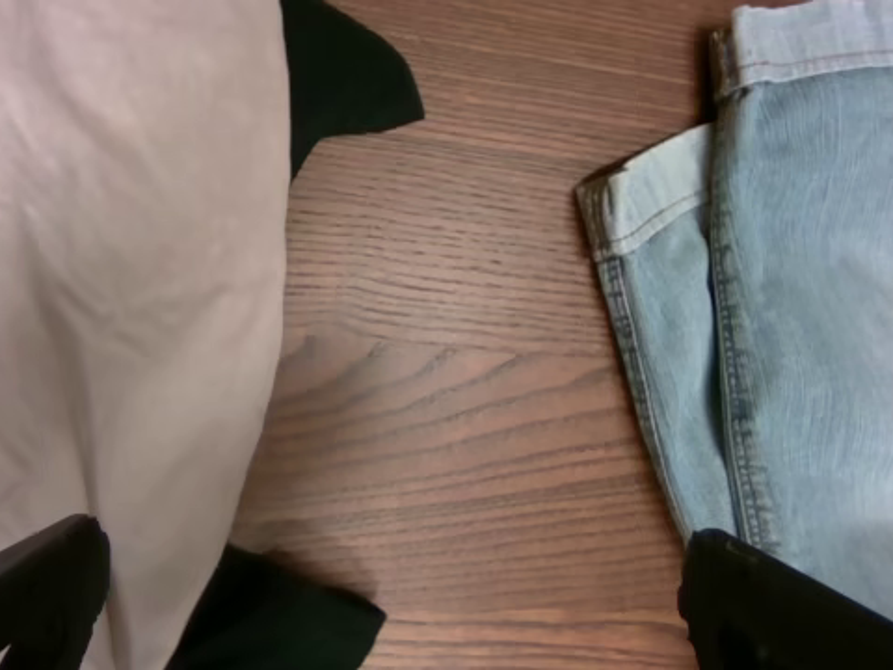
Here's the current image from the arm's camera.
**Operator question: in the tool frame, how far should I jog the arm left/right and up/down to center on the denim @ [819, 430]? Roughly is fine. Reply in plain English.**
The in-plane displacement from the gripper axis to the denim @ [819, 430] amounts to 22 centimetres to the right and 11 centimetres down.

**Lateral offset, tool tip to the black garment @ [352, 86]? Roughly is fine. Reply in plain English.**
To be in line with the black garment @ [352, 86], the fingertips should slide 2 centimetres to the left.

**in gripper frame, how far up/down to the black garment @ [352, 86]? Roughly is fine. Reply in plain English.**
In gripper coordinates, the vertical correction needed to align with the black garment @ [352, 86] is 6 centimetres up.

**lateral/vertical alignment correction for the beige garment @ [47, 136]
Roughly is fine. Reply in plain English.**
For a straight-on approach to the beige garment @ [47, 136], shift the end effector 12 centimetres to the left and 4 centimetres up.

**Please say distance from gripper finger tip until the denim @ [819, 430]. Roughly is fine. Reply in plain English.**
Measured from the fingertips, the denim @ [819, 430] is 31 centimetres away.

